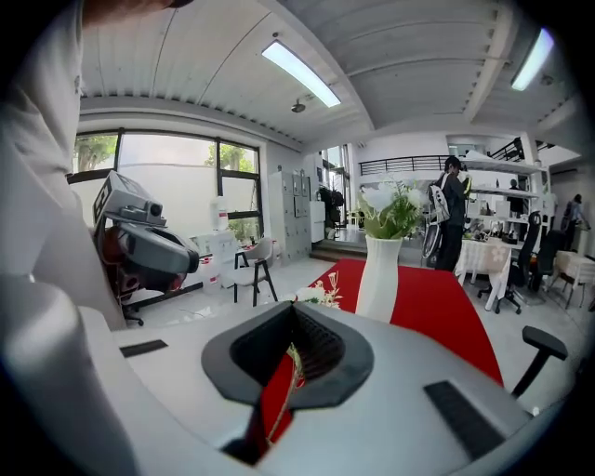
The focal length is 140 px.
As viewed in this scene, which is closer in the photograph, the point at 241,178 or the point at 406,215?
the point at 406,215

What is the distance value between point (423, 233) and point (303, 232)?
11.381 ft

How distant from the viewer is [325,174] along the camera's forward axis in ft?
15.74

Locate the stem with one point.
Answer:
(294, 377)

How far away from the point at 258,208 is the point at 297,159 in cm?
170.6

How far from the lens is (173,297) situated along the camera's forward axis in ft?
5.33

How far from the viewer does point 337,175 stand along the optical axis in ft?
17.56

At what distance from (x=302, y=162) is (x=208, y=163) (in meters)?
2.44

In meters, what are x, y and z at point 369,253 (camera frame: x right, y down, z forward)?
(0.160, 0.042, 0.280)

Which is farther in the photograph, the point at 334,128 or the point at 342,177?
the point at 342,177

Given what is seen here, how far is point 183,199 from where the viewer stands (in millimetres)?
1999

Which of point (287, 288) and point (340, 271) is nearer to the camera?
point (340, 271)

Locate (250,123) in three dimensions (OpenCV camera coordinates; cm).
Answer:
(-85.8, -215.3, 224.8)

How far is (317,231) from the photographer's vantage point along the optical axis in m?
3.53

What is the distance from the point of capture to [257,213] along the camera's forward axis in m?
3.16

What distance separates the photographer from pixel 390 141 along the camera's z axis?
587.7 cm

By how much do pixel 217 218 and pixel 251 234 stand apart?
1.33 m

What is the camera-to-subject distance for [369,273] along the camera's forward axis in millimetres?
277
